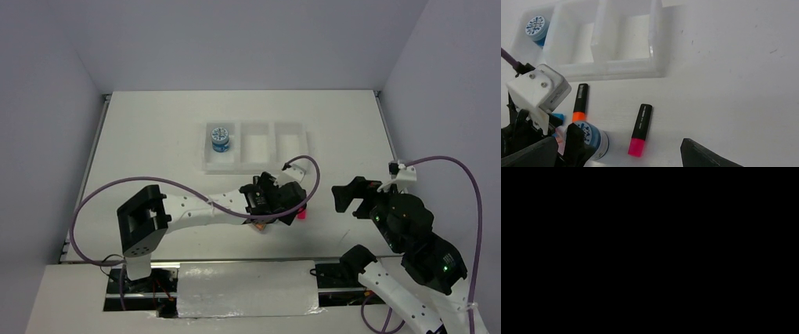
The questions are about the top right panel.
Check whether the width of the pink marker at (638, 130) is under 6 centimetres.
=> yes
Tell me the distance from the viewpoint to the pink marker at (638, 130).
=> ~41.6 centimetres
